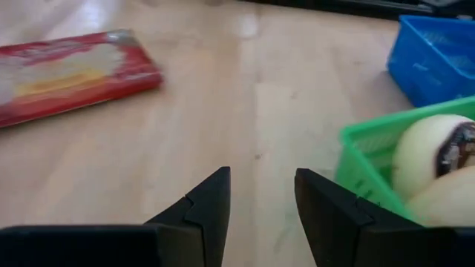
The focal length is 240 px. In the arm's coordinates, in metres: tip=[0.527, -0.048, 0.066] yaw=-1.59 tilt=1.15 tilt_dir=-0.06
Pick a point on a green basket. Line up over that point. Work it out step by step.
Green basket: at (369, 137)
Where the gripper would land: (246, 229)
Error right in the picture: about 0.070 m
Error up in the picture: about 0.039 m
Picture right, in the arm's axes = (cos(yaw), sin(yaw)) = (cos(-1.59), sin(-1.59)) = (-0.019, -1.000)
Picture up, in the arm's axes = (-sin(yaw), cos(yaw)) = (1.000, -0.019)
Move = error right * picture right + error up * picture up = 0.070 * (-0.019, -1.000) + 0.039 * (1.000, -0.019) = (0.038, -0.071) m
Goal = tip + move = (0.527, -0.048) + (0.038, -0.071) = (0.565, -0.119) m
Distance to move = sqrt(0.038^2 + (-0.071)^2) = 0.081 m
Already lined up (within 0.02 m)? 0.081 >= 0.02, so no
